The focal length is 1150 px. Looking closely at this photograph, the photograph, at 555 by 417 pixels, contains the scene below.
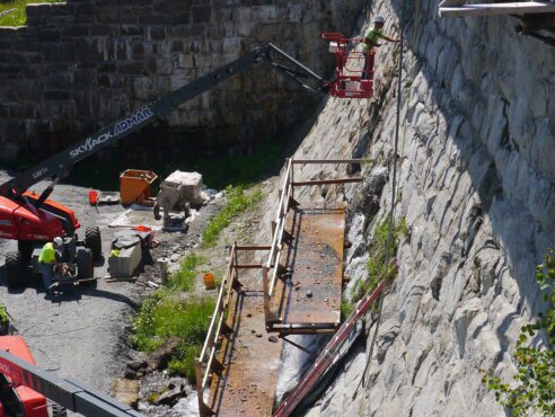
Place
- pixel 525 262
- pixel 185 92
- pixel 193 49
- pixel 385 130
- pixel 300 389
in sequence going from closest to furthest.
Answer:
1. pixel 525 262
2. pixel 300 389
3. pixel 385 130
4. pixel 185 92
5. pixel 193 49

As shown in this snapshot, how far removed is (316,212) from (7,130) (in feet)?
40.7

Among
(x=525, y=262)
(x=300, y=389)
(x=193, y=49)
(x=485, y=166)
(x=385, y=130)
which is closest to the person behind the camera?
(x=525, y=262)

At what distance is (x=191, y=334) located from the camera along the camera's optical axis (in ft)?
60.8

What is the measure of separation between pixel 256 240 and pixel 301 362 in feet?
19.0

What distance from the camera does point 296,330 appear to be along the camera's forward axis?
14451 millimetres

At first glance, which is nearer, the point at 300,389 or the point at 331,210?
the point at 300,389

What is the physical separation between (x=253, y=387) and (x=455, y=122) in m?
4.27

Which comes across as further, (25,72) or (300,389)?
(25,72)

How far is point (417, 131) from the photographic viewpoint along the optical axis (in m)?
15.2

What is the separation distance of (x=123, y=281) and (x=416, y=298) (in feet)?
31.9

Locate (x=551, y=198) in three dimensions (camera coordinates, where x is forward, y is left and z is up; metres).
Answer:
(9.48, -2.20, 0.07)

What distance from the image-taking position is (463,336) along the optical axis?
34.2 ft

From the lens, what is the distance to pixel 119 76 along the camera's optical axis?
27459 millimetres

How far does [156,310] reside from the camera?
773 inches

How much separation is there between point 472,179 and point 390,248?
239 cm

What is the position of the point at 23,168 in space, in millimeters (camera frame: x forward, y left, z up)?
(27593, 6137, 974)

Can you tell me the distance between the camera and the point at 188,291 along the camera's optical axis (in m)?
20.3

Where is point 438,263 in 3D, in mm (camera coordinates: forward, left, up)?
(12027, -1656, -568)

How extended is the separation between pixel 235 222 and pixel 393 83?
5536 mm

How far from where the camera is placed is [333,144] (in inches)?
847

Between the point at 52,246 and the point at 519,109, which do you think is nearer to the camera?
the point at 519,109

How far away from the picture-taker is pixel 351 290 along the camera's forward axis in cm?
1534
